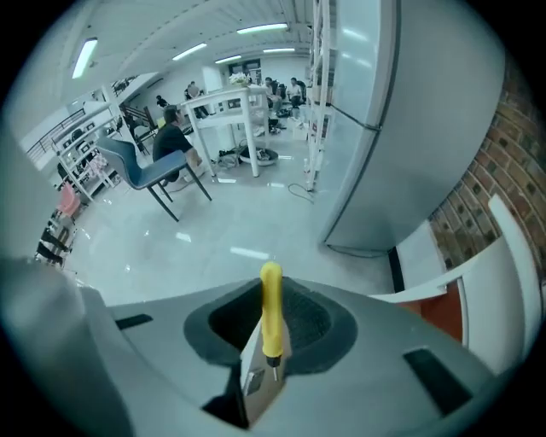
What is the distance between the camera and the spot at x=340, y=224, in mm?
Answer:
573
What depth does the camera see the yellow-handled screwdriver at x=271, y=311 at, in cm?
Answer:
10.4
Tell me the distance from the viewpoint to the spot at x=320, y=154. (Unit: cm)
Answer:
82.1
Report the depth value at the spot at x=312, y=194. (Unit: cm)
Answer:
106.4
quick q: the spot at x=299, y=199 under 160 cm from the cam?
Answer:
yep
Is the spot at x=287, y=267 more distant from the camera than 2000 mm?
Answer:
nope
